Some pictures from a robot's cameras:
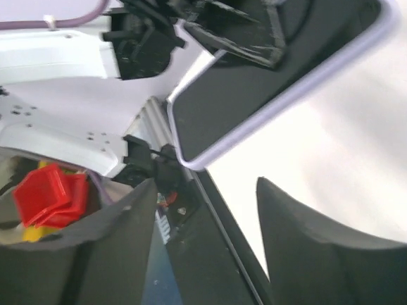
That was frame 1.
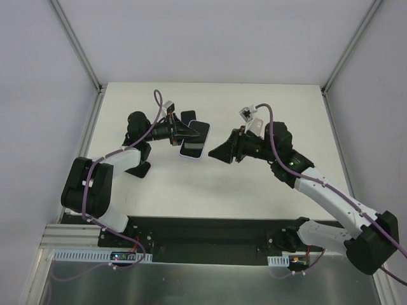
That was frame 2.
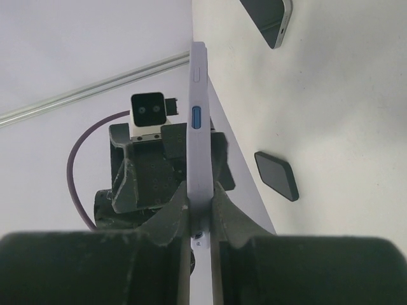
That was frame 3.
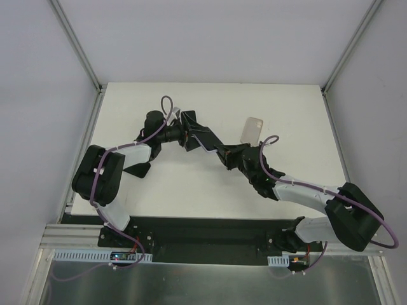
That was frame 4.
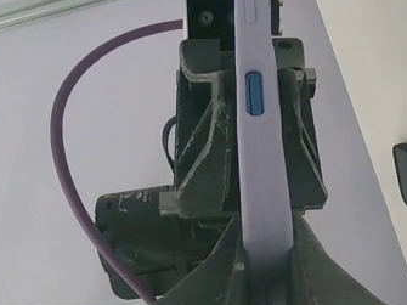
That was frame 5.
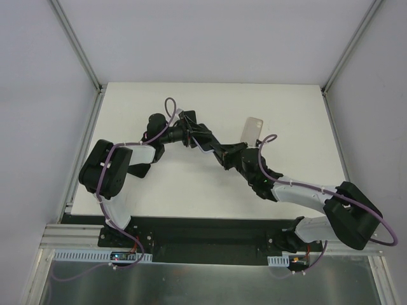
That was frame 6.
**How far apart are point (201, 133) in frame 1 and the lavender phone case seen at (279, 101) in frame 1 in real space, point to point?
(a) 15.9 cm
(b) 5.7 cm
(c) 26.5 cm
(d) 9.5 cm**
(b) 5.7 cm

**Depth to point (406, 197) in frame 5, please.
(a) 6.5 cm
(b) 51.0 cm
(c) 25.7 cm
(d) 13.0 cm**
(b) 51.0 cm

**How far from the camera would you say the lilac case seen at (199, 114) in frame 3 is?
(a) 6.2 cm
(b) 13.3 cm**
(b) 13.3 cm

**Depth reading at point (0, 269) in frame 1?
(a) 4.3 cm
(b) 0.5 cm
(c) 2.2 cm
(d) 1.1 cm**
(a) 4.3 cm

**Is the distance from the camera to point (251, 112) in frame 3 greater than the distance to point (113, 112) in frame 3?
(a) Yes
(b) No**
(b) No

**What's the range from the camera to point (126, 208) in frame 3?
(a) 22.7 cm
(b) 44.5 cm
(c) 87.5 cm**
(a) 22.7 cm

